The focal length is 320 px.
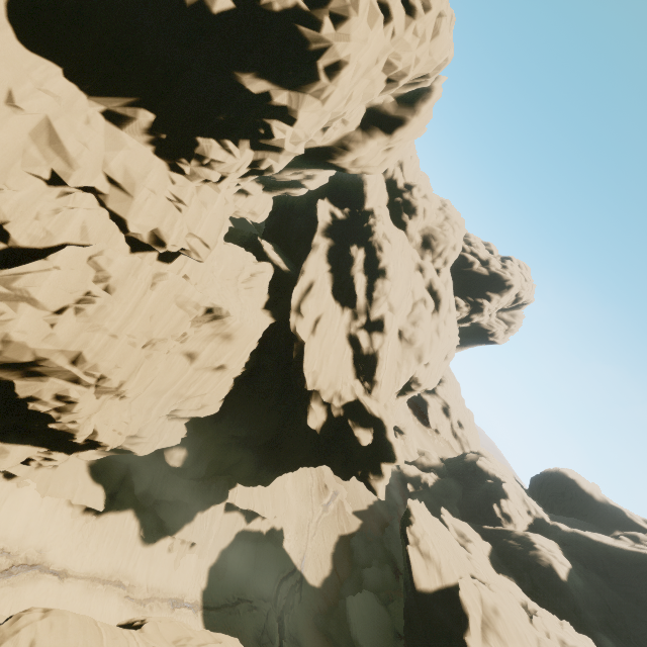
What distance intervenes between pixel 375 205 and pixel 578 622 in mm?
61269

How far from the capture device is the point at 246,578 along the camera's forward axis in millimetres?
35562

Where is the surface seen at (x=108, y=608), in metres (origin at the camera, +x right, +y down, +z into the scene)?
(-15.38, 20.37, 23.16)

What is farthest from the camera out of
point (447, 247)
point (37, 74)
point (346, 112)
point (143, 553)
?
point (447, 247)

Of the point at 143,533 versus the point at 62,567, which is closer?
the point at 62,567

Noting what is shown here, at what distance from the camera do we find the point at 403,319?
120ft

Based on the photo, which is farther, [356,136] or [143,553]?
[143,553]

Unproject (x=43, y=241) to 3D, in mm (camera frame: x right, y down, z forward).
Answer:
(-10997, -3241, 12727)

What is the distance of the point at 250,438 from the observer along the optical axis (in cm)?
2936

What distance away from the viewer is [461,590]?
3111 cm

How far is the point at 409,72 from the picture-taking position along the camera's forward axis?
17891mm

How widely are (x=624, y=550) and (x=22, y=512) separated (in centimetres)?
7730

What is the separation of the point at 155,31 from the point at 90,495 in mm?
29790

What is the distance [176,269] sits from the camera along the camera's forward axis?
17656 mm

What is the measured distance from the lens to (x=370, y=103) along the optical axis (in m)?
22.0

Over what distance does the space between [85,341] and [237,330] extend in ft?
31.3

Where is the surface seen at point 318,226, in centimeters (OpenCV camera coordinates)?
(-51, -1073, 3594)

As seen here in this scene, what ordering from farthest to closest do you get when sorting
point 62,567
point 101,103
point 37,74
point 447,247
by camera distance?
point 447,247 → point 62,567 → point 101,103 → point 37,74

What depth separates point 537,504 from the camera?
2509 inches

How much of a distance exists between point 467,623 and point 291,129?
1647 inches

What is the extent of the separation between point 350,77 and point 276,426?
1073 inches

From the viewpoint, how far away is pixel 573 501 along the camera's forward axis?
71875 mm

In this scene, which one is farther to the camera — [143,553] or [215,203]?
[143,553]
